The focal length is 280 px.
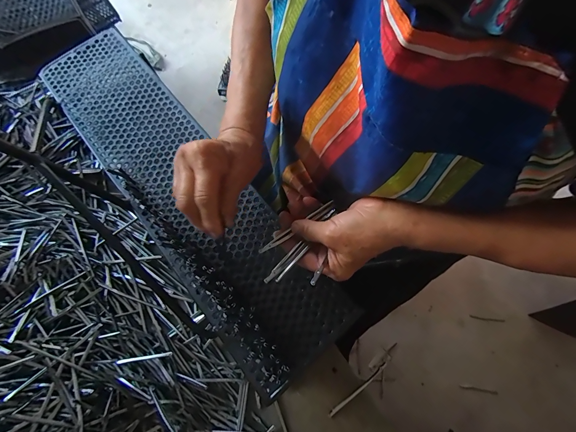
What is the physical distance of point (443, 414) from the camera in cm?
81.5

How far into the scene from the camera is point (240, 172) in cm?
28.2

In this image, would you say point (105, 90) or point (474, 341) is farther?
point (474, 341)

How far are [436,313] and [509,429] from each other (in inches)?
14.47

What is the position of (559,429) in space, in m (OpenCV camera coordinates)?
(0.806, 0.632, 0.839)

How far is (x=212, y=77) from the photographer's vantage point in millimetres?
1237

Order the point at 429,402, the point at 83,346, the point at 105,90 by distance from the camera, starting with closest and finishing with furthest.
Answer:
the point at 83,346, the point at 105,90, the point at 429,402

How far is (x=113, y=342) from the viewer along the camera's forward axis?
0.383m

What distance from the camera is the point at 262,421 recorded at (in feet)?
1.209

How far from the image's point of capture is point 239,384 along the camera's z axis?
14.92 inches

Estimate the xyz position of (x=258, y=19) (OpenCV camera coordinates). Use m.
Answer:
(-0.033, -0.215, 0.310)

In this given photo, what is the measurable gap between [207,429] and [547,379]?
1.082m

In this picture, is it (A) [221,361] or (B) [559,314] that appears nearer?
(A) [221,361]

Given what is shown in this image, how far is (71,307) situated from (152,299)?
0.098 meters

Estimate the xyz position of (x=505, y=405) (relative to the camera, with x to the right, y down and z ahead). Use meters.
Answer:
(0.657, 0.573, 0.853)

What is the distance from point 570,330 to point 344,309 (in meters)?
0.992

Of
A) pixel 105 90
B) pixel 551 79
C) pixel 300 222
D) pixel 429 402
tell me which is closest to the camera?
pixel 551 79

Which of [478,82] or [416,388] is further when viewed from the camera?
[416,388]

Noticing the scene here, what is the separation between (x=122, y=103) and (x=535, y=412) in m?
1.328

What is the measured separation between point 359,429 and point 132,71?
2.017 feet

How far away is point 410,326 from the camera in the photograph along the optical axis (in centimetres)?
90.0

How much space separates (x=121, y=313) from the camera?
0.413 meters

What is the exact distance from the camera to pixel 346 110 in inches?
9.71
